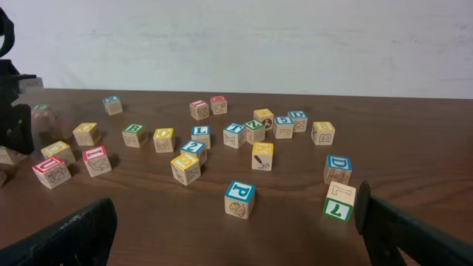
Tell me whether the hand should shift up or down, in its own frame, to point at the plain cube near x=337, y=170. Down
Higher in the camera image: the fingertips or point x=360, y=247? The fingertips
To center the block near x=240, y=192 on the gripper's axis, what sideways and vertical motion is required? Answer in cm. 0.7 cm to the right, then 11.2 cm down
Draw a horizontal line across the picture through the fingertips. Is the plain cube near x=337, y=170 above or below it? Above
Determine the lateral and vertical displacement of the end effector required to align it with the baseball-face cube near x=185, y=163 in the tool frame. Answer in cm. 6.9 cm to the left, then 10.6 cm down
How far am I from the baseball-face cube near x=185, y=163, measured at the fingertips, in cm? 24.7 cm
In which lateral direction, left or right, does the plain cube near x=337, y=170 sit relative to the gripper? Right
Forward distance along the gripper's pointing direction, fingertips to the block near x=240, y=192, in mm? 157 mm
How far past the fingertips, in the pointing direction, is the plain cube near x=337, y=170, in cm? 19.8 cm
